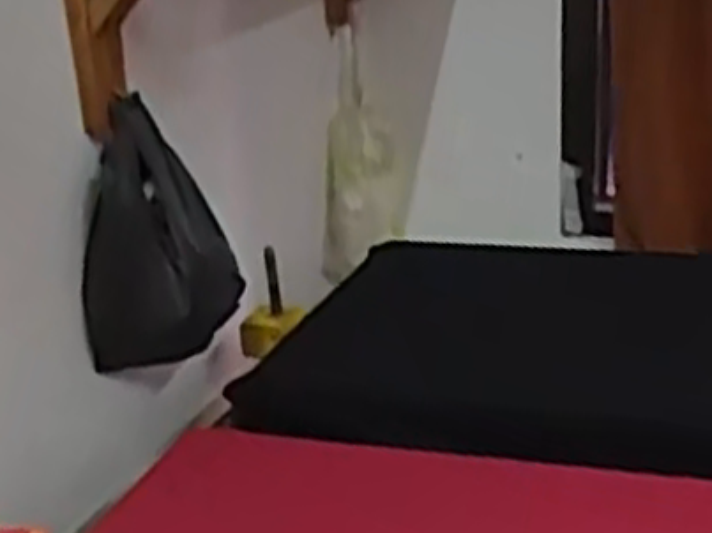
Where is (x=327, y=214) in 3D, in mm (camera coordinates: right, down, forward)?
(-36, -68, 1660)

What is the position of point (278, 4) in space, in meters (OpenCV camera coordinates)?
(-0.091, -0.310, 1.518)

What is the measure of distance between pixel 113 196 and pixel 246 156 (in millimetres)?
362

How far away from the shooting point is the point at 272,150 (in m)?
1.550

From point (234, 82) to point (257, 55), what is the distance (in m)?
0.055

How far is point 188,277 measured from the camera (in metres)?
1.192

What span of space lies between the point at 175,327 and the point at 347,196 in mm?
502

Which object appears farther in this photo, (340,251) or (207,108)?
(340,251)

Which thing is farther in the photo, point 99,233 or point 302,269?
point 302,269

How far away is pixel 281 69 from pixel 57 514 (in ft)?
2.115

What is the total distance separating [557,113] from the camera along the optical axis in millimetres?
1627

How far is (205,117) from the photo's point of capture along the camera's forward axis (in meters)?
1.448

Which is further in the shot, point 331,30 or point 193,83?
point 331,30

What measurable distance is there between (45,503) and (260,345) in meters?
0.305

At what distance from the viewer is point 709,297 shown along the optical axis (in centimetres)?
129.5

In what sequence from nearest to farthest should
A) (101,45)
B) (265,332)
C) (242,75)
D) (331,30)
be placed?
(101,45) → (265,332) → (242,75) → (331,30)

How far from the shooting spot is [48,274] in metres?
1.163

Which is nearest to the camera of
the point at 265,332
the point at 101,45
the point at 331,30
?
the point at 101,45

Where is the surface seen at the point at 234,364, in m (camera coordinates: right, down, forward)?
(-0.129, 0.105, 1.357)

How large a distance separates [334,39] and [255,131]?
0.197 metres

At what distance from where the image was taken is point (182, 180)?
1.180 metres

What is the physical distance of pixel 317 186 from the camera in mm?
1629

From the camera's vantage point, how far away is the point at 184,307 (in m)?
1.209
